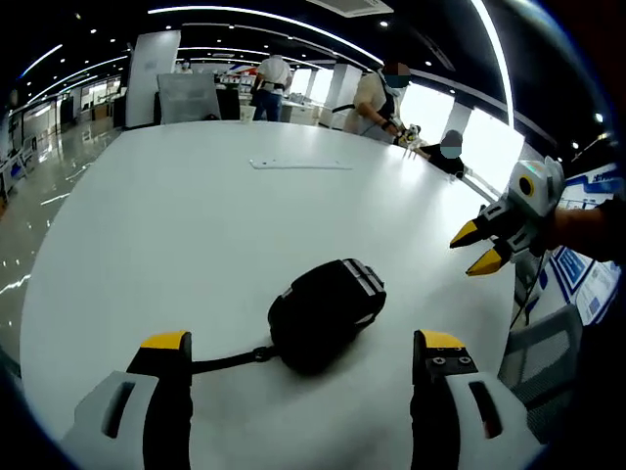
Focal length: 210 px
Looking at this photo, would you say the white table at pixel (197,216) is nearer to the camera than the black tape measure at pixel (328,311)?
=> Nope
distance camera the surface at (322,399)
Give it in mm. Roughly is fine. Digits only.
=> 135
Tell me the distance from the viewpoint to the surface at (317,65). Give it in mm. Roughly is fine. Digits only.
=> 4979
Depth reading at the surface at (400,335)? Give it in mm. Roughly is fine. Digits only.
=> 201
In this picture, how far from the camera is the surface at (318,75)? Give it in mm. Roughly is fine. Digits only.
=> 5152
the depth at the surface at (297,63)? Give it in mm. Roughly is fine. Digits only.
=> 5157
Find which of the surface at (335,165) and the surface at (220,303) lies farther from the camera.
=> surface at (335,165)
